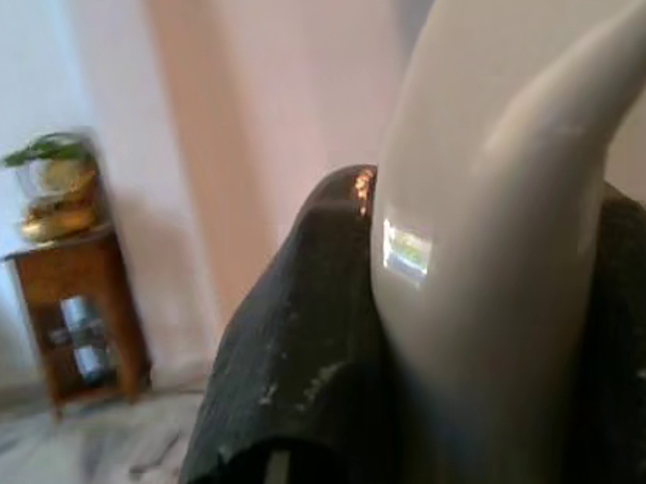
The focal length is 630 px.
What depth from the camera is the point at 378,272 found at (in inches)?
2.45

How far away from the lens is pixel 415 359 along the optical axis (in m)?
0.060

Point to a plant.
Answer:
(53, 177)

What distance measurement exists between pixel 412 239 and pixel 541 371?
0.017m

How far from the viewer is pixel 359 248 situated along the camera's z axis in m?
0.065

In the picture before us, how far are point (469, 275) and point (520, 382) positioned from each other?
0.040 feet

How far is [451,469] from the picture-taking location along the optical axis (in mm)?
65

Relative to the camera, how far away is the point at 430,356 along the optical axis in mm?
59

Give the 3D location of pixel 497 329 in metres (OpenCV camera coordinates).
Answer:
(0.016, 0.008, 0.056)

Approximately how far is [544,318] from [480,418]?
0.012 metres

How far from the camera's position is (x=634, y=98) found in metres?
0.056

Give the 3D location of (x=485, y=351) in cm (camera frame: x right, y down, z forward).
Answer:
(1.5, 1.0, 5.7)

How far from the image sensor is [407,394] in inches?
2.46

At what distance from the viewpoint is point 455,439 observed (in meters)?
0.062
